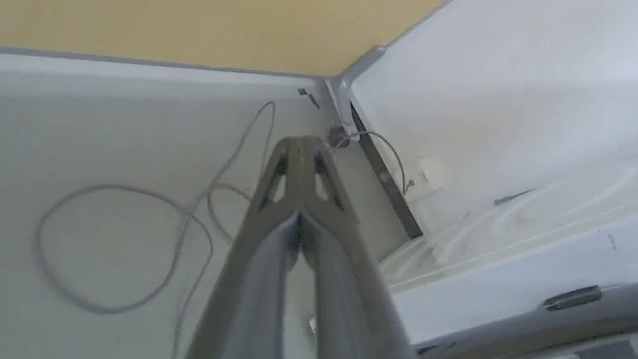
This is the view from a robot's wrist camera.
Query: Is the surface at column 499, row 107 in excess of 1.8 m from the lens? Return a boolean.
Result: False
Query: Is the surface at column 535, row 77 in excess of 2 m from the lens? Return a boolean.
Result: False
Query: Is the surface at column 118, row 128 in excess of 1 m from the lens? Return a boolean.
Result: False
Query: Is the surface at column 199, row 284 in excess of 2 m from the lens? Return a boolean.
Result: False
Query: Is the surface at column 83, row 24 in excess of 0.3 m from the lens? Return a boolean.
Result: True
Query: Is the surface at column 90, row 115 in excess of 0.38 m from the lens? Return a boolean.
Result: True
